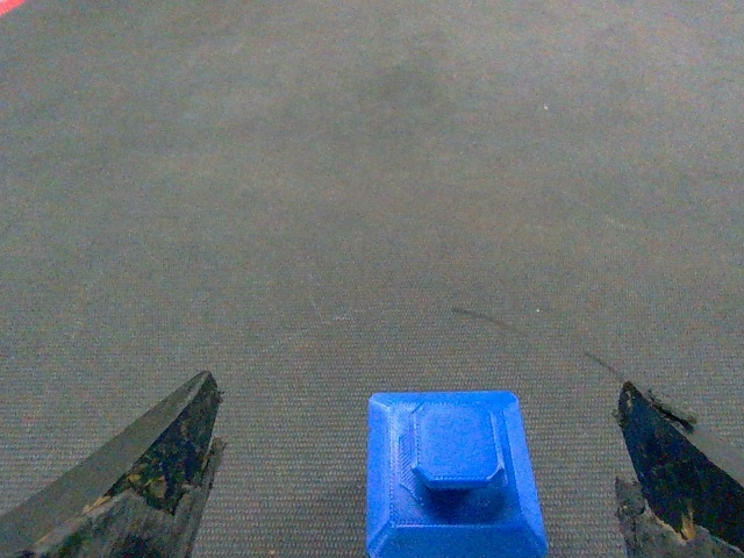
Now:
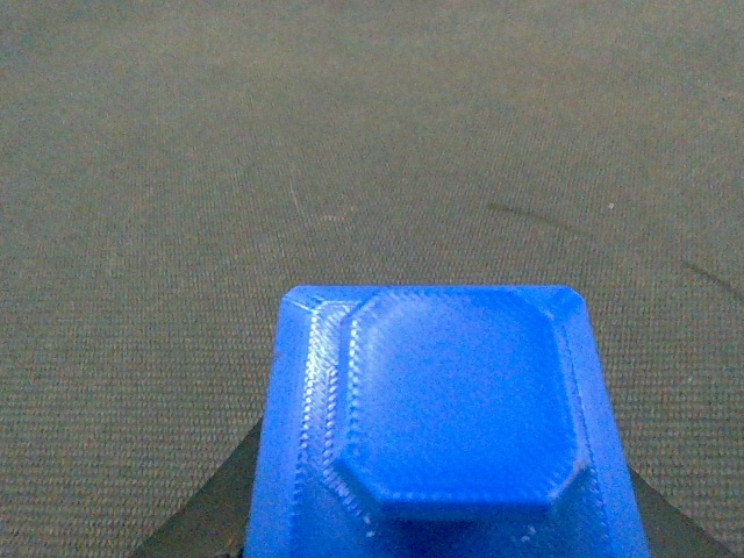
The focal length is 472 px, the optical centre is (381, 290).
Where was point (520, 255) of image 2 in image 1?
[474, 347]
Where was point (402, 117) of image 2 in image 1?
[390, 239]
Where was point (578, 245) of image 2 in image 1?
[514, 340]
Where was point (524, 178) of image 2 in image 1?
[478, 289]
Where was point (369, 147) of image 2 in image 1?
[366, 262]
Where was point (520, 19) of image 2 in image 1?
[477, 159]
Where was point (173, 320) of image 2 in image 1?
[230, 394]
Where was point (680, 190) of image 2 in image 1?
[585, 299]
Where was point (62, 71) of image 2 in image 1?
[123, 192]
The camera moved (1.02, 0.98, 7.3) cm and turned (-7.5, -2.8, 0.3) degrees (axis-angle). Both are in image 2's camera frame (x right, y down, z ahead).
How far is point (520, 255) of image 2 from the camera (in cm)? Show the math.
In image 1: (474, 347)
Lens distortion: small
With the camera's turn undone = (474, 347) rotated by (7.5, 2.8, -0.3) degrees = (498, 285)
Disparity in y = 285 − 255 = 30 px
Pixels from centre = 285 − 290 = -5 px
Depth = (focal length × move down − pixels from centre × move ahead) ÷ disparity = (472 × 0.98 − (-5) × 7.3) ÷ 30 = (462.56 − (-36.5)) ÷ 30 = 499.06 ÷ 30 = 16.6 cm
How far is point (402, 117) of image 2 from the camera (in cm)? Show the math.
In image 1: (390, 239)
Lens distortion: small
With the camera's turn undone = (390, 239) rotated by (7.5, 2.8, -0.3) degrees = (413, 175)
Disparity in y = 175 − 117 = 58 px
Pixels from centre = 175 − 290 = -115 px
Depth = (focal length × move down − pixels from centre × move ahead) ÷ disparity = (472 × 0.98 − (-115) × 7.3) ÷ 58 = (462.56 − (-839.5)) ÷ 58 = 1302.06 ÷ 58 = 22.4 cm
